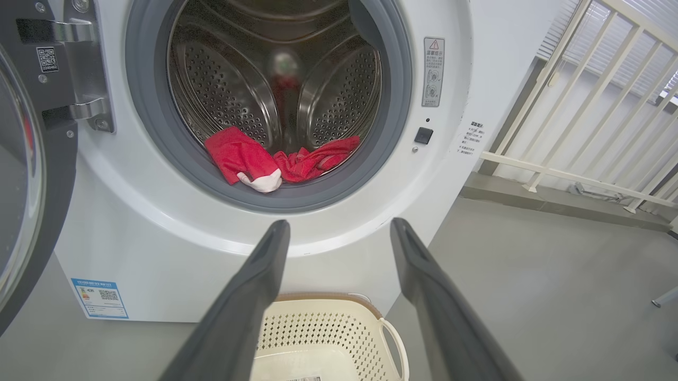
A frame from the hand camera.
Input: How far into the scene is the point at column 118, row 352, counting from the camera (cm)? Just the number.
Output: 44.3
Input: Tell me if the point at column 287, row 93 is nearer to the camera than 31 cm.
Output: No
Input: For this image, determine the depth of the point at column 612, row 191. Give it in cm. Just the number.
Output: 167.7
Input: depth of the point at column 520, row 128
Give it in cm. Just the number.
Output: 140.2
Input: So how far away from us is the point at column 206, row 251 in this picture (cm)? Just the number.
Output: 40.5
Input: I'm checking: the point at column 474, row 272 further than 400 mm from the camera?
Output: Yes
